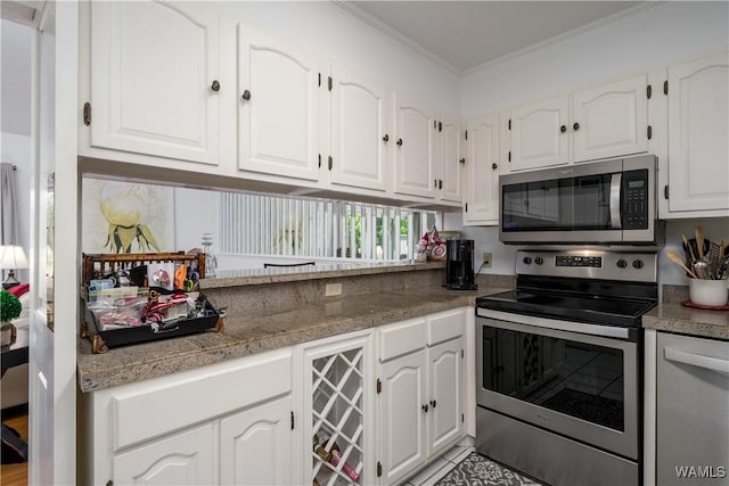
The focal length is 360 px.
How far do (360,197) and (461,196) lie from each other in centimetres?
84

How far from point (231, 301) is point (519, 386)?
1500mm

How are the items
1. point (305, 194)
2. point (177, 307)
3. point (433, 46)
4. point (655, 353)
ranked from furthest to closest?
point (433, 46) > point (305, 194) > point (655, 353) > point (177, 307)

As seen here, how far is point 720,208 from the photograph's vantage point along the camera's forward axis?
5.37 ft

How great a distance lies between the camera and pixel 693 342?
4.69 ft

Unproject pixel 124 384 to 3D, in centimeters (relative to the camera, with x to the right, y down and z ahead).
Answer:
(-61, 36, 93)

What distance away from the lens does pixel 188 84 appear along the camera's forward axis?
1.30 m

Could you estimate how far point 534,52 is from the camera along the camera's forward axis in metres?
2.42

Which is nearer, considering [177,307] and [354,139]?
[177,307]

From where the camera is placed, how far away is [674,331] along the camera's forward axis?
1.47 meters

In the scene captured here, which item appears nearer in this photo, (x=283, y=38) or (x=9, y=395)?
(x=283, y=38)

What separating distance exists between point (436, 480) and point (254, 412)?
3.77 feet

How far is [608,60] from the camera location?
215 centimetres

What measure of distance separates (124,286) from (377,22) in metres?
1.93

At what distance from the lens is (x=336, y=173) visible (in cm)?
180

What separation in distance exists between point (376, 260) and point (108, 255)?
1872mm

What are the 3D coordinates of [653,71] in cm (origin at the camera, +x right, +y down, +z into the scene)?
(144, -86, 181)

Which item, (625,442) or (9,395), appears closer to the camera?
(625,442)

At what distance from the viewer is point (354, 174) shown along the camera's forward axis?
1.88 m

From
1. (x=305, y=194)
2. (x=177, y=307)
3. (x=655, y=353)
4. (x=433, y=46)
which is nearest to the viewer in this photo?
(x=177, y=307)

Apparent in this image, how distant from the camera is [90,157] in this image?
112 cm

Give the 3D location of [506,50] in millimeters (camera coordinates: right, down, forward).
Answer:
(950, -1290, 2434)

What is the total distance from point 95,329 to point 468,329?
5.61 ft
